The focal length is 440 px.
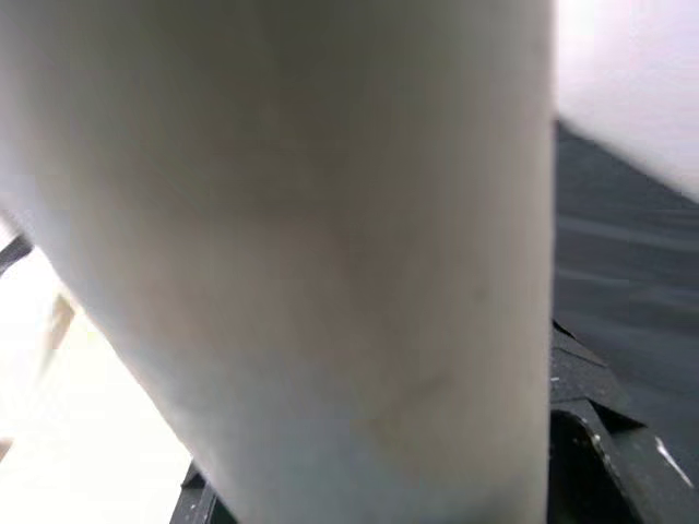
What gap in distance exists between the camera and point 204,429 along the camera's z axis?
0.180ft

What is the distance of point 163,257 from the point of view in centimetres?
4.2

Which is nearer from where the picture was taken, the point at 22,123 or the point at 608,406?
the point at 22,123

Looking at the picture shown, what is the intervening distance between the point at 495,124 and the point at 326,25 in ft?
0.069

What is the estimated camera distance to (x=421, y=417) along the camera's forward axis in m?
0.053

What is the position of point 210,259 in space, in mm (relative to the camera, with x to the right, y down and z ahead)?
(-13, 0, 42)

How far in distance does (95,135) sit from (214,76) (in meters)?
0.012

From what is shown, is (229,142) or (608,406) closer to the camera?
(229,142)

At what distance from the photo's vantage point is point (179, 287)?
1.72 inches

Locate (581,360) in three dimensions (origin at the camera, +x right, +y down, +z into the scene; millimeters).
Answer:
(36, 16, 68)

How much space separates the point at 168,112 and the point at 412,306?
0.096 feet

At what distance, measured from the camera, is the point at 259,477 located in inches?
2.22

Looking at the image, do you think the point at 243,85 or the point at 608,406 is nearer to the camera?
the point at 243,85

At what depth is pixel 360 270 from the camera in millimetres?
43

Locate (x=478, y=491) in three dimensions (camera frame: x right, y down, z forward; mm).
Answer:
(18, 32, 60)

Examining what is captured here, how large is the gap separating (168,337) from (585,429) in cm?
5.7

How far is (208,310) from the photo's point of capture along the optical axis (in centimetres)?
4.4

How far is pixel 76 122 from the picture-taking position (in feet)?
0.122

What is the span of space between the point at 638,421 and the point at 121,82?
0.075 metres

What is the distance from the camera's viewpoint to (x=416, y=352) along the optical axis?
0.049m
